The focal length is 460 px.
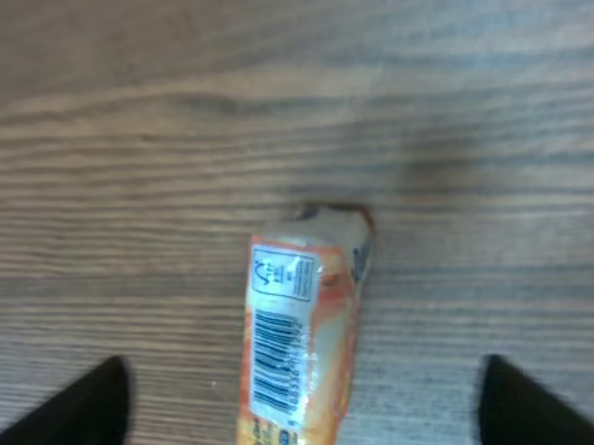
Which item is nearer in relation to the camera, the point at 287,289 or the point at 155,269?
the point at 287,289

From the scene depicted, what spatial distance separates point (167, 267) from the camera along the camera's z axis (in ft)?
0.59

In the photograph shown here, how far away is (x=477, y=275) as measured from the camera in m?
0.15

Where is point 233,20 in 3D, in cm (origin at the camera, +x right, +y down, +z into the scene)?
(-2.2, -7.0, 15.9)

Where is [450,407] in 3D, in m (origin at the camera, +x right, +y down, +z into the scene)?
(0.053, 0.064, 0.159)

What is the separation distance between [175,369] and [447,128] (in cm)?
13.8

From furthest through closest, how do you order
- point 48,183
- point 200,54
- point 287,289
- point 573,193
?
point 48,183
point 200,54
point 573,193
point 287,289

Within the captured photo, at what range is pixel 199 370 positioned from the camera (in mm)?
183

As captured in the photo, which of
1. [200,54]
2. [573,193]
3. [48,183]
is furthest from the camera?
[48,183]

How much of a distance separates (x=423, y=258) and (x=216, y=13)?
11.1 centimetres

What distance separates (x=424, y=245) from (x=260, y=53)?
8.6 centimetres

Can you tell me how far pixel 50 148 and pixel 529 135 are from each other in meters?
0.18

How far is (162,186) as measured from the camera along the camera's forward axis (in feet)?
0.57

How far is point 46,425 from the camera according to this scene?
0.07 meters

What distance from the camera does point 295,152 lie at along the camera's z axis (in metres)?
0.16

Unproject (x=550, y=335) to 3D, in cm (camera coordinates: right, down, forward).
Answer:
(8.2, 3.6, 14.7)

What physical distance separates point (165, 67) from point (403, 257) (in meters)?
0.11

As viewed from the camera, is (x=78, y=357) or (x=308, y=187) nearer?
(x=308, y=187)

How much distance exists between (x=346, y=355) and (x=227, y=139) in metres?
0.09

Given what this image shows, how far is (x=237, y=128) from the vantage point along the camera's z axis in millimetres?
164

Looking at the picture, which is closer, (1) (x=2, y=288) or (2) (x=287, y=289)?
(2) (x=287, y=289)

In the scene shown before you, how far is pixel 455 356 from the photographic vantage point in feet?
0.51

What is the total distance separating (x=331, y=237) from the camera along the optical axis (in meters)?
0.11
